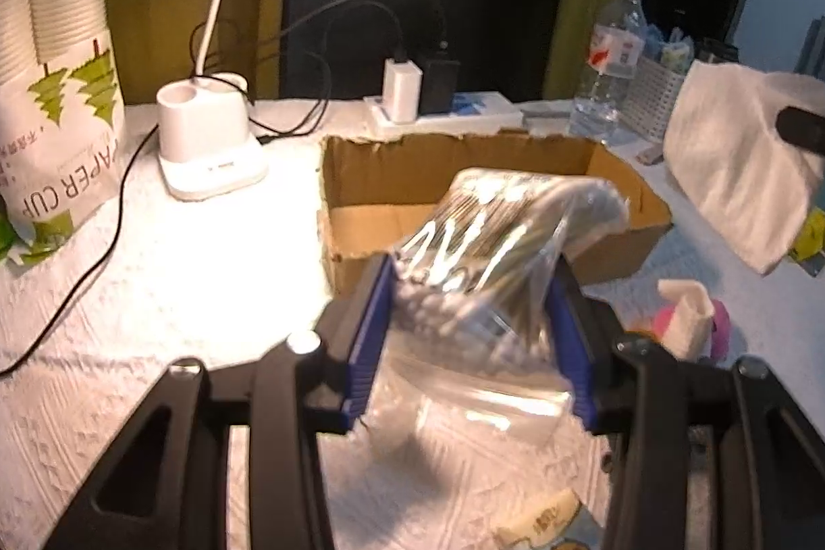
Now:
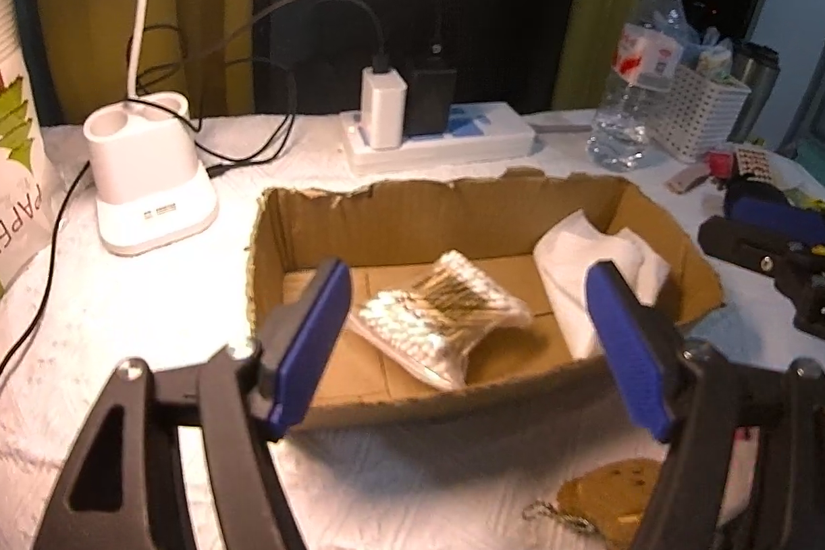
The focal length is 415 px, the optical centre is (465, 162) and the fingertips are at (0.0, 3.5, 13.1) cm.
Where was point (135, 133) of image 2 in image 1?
[203, 102]
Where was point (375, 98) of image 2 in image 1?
[397, 81]
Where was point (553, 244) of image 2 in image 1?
[537, 186]
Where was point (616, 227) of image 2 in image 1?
[589, 173]
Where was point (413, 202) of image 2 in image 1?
[432, 150]
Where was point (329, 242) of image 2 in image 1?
[367, 180]
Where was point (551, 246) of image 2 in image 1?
[536, 187]
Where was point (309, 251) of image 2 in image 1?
[352, 187]
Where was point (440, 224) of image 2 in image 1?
[451, 169]
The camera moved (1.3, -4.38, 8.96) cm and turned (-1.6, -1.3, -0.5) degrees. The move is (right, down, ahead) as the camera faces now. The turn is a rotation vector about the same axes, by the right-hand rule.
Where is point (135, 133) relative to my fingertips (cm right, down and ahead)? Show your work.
Same point in image 1: (203, 102)
Lens distortion: too large to triangulate
Depth by eye ≈ 22.4 cm
Right of the camera ≈ -23.4 cm
Down from the camera ≈ -2.0 cm
From the fingertips = (right, down, depth) - fingertips = (-23.4, -2.0, 22.4) - (0.0, 3.5, 13.1) = (-23.4, -5.5, 9.3) cm
Is that point where the fingertips would close? no
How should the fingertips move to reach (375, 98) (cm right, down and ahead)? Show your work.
Same point in image 1: (397, 81)
Lens distortion: small
Without the rotation = (397, 81) rotated by (1.6, 1.3, 0.5) degrees = (407, 69)
Parallax in x = 407 - 375 = 32 px
Pixels from centre = 407 - 465 = -58 px
Depth = (focal length * move right - pixels from centre * move ahead) / parallax = (415 * 1.3 - (-58) * 8.96) / 32 = (539.5 - (-519.68)) / 32 = 1059.18 / 32 = 33.1 cm
Right of the camera ≈ -7.3 cm
Down from the camera ≈ -5.2 cm
From the fingertips = (right, down, depth) - fingertips = (-7.3, -5.2, 33.1) - (0.0, 3.5, 13.1) = (-7.3, -8.7, 20.0) cm
Is that point where the fingertips would close? no
